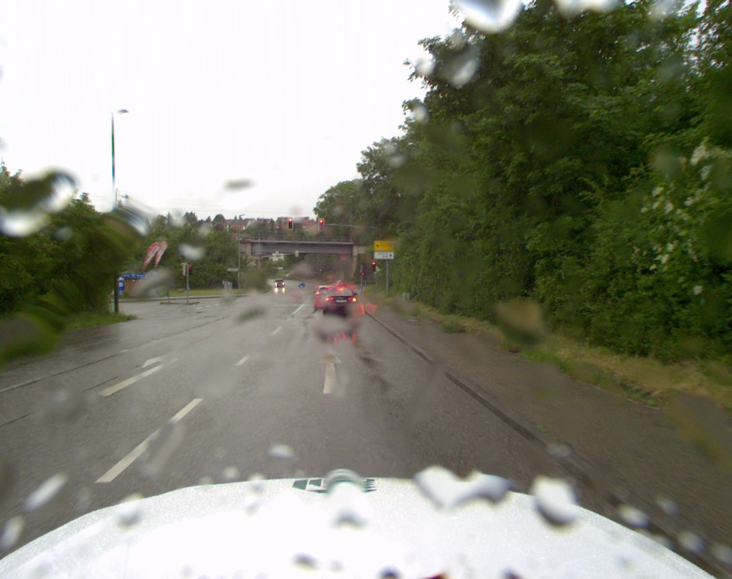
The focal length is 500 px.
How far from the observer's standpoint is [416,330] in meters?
16.1

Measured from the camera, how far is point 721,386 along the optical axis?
663 centimetres

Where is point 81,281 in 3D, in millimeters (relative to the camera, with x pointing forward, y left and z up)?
(21322, 12647, 362)

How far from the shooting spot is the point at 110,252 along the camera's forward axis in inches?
921

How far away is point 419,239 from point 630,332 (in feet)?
70.5

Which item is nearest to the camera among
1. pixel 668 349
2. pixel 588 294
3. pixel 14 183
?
pixel 668 349

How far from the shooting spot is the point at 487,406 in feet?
21.1

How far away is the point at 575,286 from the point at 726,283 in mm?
4591

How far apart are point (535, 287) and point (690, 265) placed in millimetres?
5540

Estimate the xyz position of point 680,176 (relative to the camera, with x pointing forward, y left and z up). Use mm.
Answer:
(8494, -4997, 1785)

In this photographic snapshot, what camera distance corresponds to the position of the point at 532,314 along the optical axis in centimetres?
1330

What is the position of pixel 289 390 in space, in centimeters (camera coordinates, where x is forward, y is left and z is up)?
(728, 114, -145)

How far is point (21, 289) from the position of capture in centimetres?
1857

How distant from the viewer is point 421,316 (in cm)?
2327

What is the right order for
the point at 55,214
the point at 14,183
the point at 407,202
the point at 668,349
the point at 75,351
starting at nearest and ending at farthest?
the point at 668,349, the point at 75,351, the point at 14,183, the point at 55,214, the point at 407,202

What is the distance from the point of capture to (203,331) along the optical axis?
55.3 feet

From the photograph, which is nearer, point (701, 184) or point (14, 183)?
point (701, 184)

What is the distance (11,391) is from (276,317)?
15851mm

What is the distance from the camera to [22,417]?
571cm

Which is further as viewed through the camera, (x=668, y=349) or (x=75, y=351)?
(x=75, y=351)

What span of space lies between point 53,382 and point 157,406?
2925 mm

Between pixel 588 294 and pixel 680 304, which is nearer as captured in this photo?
pixel 680 304

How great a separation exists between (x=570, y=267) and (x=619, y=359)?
3247 millimetres
